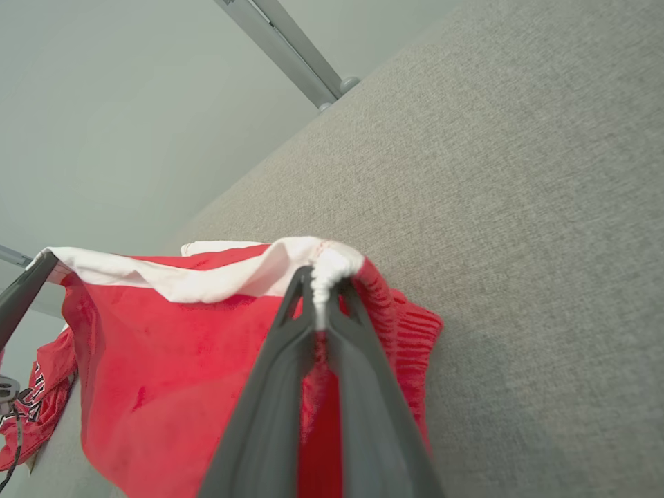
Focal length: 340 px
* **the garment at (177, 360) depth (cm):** 19.5
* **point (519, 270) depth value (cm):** 13.8
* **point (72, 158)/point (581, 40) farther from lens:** point (72, 158)
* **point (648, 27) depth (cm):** 15.1
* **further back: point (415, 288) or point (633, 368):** point (415, 288)
